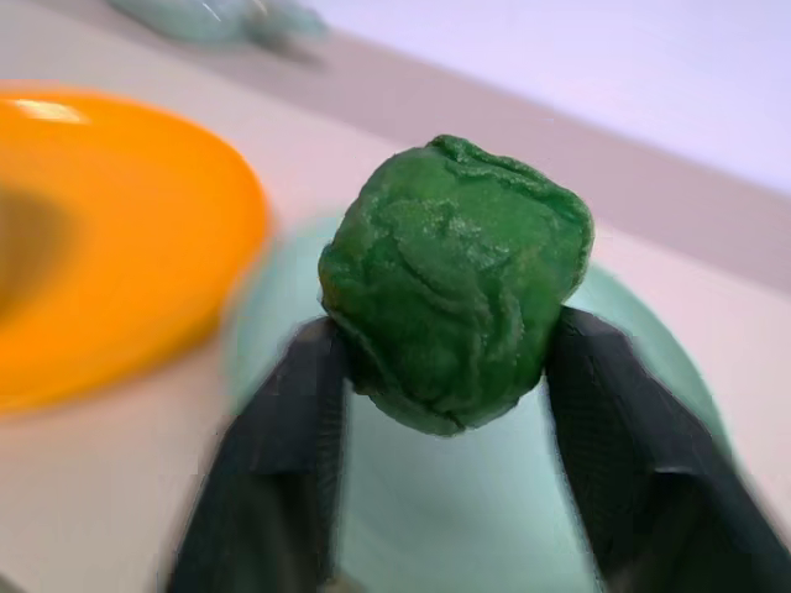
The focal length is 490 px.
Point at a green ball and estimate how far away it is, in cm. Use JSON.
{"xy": [454, 260], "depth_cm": 8.0}
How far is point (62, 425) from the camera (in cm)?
15.4
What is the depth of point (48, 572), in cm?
12.7
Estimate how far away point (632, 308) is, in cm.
24.4
